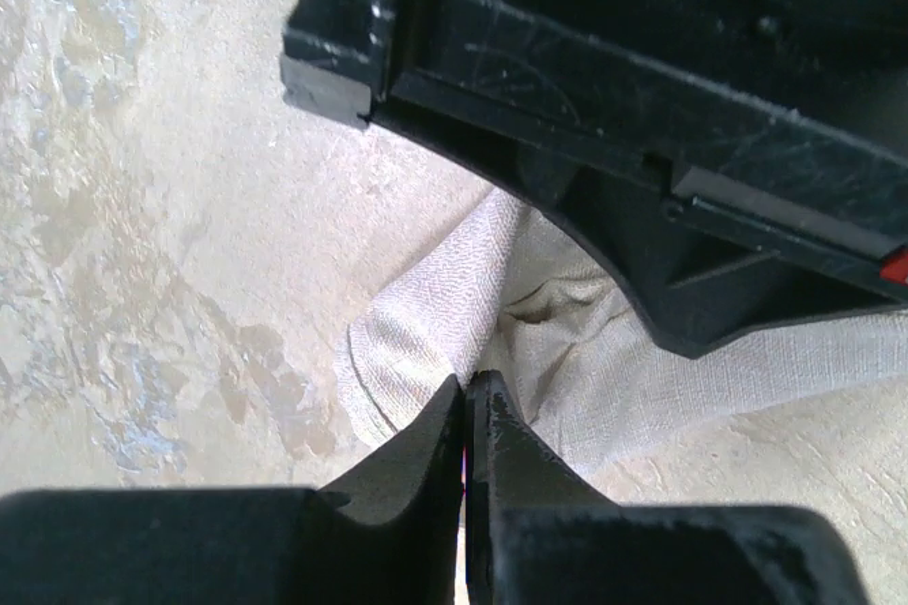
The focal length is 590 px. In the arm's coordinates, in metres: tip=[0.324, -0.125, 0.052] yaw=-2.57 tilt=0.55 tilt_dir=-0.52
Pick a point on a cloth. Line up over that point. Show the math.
Cloth: pixel (607, 393)
Where the gripper would land: (502, 343)
Error right in the picture ≈ 0.031 m
Error up in the picture ≈ -0.016 m
Picture right, in the arm's axes = (cos(yaw), sin(yaw)) = (cos(-2.57), sin(-2.57)) = (-0.841, -0.541)
Picture up, in the arm's axes = (-sin(yaw), cos(yaw)) = (0.541, -0.841)
Move = error right × picture right + error up × picture up = 0.031 × (-0.841, -0.541) + (-0.016) × (0.541, -0.841) = (-0.035, -0.003) m
Goal = tip + move = (0.324, -0.125) + (-0.035, -0.003) = (0.289, -0.128) m
Length of the move = √((-0.035)² + (-0.003)²) = 0.035 m
Lined up to begin with (within 0.02 m)? 0.035 ≥ 0.02, so no
